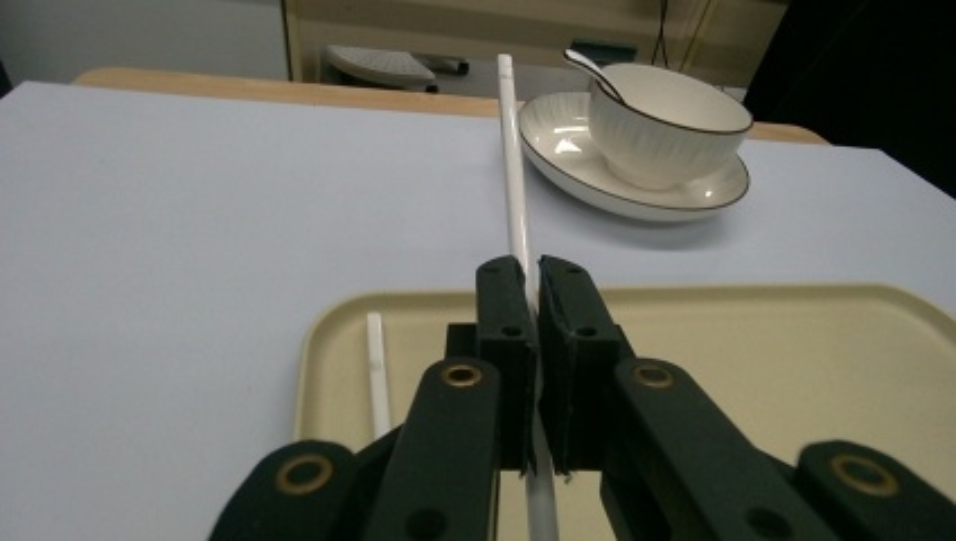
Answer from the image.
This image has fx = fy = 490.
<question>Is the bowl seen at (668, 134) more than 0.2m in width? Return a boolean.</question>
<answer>False</answer>
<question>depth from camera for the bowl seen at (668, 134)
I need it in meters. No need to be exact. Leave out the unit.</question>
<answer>0.31</answer>
